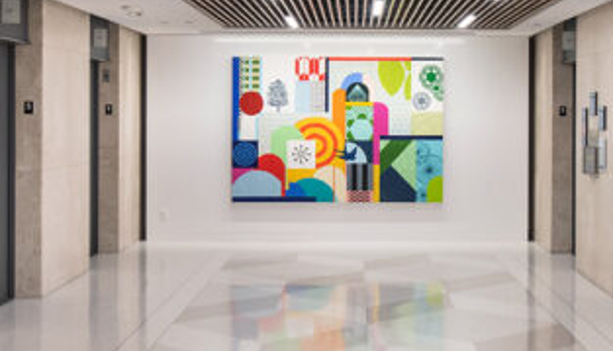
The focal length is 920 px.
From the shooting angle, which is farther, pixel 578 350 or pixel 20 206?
pixel 20 206

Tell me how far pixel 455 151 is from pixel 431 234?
53.0 inches

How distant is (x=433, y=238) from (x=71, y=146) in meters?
6.05

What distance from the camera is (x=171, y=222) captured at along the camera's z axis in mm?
14668

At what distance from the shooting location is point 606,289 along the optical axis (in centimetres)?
1010

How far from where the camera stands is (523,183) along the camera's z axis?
566 inches

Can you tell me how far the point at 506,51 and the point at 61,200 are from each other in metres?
7.34

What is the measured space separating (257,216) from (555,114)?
4.84 meters

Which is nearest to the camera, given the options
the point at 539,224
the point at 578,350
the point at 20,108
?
the point at 578,350

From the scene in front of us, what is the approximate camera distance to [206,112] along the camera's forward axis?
14.5 metres

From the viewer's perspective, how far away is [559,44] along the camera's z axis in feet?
41.8

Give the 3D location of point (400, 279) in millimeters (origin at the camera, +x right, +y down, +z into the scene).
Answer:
(1142, 1240, 11131)

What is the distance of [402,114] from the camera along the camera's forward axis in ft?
47.1

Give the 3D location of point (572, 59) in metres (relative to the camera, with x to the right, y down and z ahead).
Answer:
(3.70, -1.60, 12.48)

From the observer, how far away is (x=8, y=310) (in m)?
9.43

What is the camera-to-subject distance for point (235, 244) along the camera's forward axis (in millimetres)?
14289

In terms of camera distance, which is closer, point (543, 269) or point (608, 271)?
point (608, 271)

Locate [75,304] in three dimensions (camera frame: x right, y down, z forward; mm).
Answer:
(-2336, 1300, 9631)

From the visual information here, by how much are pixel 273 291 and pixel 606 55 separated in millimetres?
4563

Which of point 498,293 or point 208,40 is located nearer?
point 498,293

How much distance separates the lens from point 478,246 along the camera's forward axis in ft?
45.8

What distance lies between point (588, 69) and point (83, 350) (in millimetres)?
6596

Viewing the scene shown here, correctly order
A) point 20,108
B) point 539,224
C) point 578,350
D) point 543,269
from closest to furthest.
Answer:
point 578,350, point 20,108, point 543,269, point 539,224
